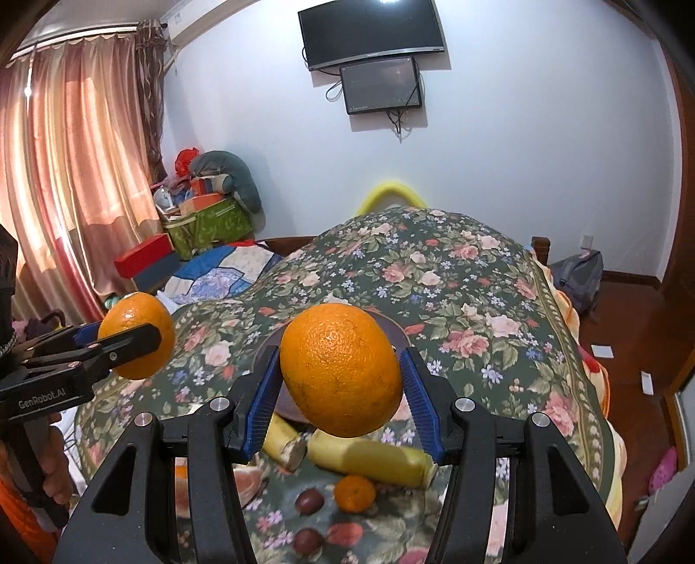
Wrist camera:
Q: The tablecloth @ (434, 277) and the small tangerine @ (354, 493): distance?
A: My estimate is 39.1 centimeters.
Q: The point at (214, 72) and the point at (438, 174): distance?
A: My estimate is 166.2 centimeters.
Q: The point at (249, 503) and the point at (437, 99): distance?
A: My estimate is 155.4 centimeters.
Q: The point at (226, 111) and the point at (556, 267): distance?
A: My estimate is 221.6 centimeters.
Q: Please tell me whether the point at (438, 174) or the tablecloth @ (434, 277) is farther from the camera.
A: I'd go with the point at (438, 174).
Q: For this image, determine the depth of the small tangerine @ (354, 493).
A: Around 16.3 centimeters.
